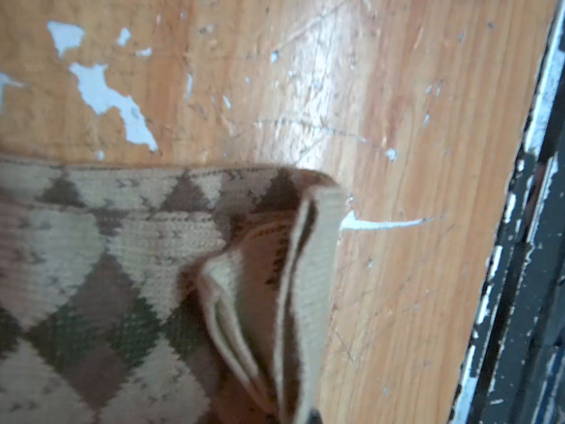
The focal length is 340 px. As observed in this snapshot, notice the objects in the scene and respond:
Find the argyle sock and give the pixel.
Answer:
(67, 311)

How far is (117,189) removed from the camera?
0.083 meters

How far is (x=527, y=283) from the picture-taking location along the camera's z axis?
0.496 ft

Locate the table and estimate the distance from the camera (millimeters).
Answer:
[319, 73], 99 millimeters

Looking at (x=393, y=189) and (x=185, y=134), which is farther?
(x=393, y=189)

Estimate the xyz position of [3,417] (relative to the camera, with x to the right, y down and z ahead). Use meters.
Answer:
(-0.068, 0.047, 0.082)

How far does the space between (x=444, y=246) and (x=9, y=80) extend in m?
0.134

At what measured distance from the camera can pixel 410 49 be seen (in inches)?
4.23

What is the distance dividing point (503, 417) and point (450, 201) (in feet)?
0.384

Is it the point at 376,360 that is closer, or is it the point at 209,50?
the point at 209,50

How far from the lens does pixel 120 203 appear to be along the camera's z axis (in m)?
0.084

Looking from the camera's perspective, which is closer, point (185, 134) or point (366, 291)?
point (185, 134)

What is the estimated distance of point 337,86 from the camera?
0.331ft

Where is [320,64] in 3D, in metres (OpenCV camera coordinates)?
(0.011, -0.038, 0.098)

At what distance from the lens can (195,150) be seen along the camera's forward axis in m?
0.090

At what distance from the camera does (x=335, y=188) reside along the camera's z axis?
0.096 m

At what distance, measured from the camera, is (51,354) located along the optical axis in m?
0.083

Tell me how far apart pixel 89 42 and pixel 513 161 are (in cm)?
14.2

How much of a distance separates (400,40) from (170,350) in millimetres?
107
